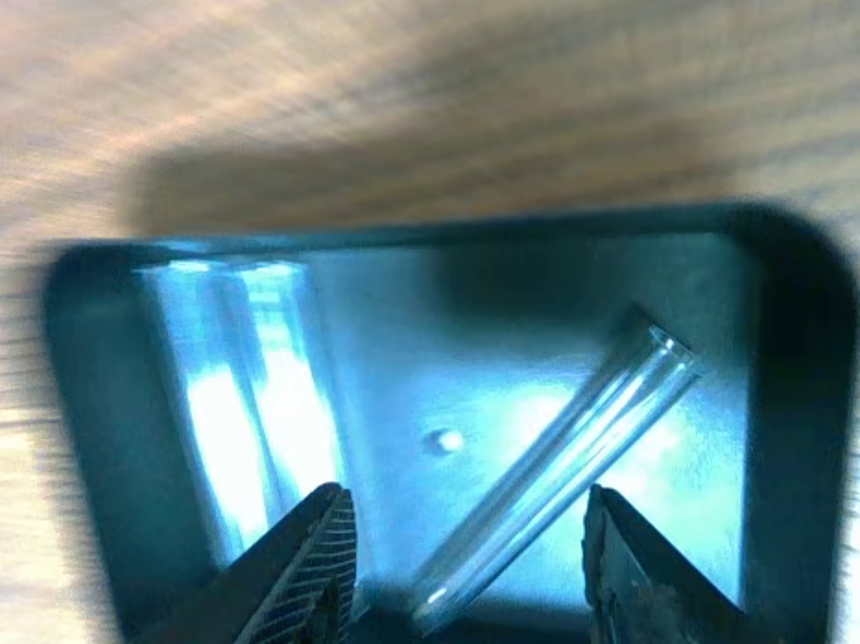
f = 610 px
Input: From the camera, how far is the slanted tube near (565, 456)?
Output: about 16.8cm
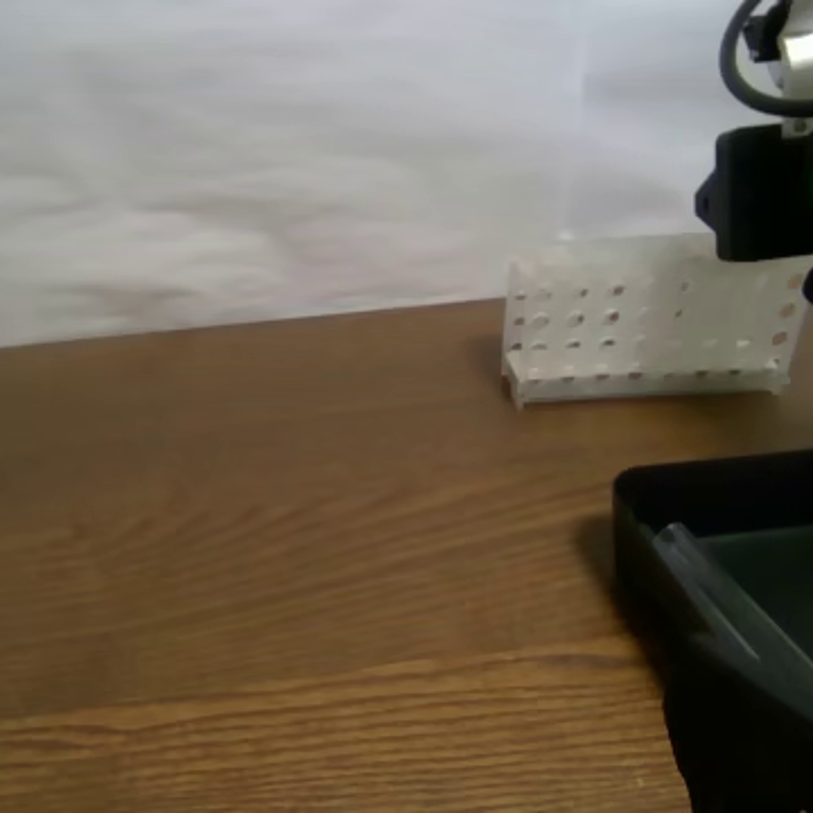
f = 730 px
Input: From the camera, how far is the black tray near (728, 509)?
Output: about 35.4cm
